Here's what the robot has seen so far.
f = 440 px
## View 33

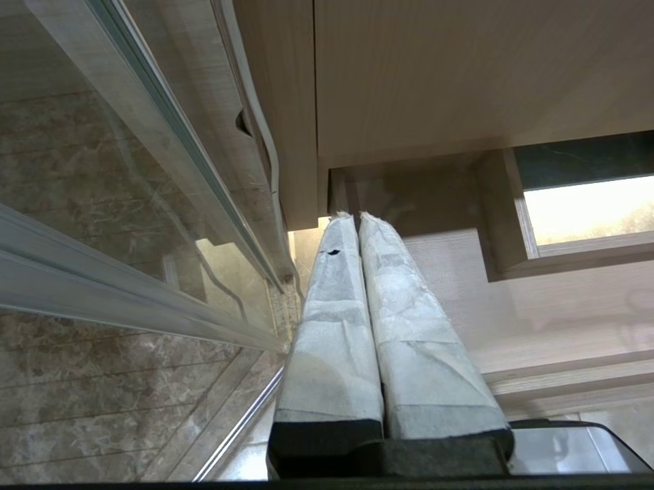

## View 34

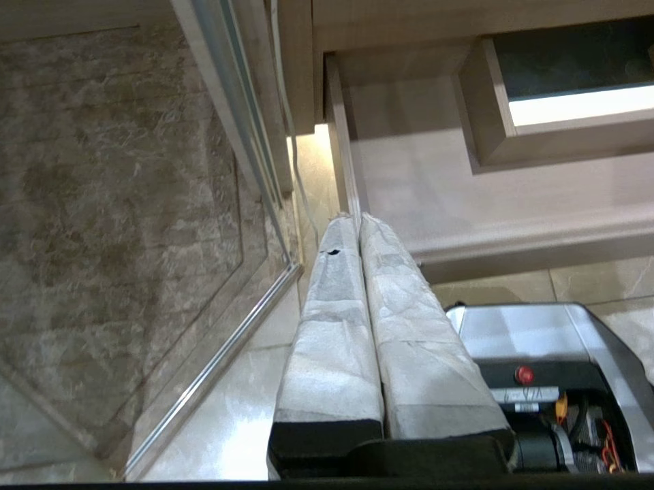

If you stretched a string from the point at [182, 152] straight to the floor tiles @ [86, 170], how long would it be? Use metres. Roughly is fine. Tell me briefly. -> About 0.23 m.
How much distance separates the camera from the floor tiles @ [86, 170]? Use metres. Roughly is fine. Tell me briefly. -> That's 1.03 m.
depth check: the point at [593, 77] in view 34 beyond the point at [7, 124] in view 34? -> No
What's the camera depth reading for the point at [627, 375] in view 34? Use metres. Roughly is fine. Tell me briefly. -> Approximately 0.74 m.
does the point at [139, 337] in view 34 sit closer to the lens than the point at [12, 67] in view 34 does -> Yes
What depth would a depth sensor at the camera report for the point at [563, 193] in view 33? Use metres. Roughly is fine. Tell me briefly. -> I'd estimate 0.82 m.
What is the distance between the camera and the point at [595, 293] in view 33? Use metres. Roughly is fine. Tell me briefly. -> I'd estimate 0.76 m.
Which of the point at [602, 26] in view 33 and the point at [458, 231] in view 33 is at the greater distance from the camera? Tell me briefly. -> That's the point at [458, 231] in view 33.
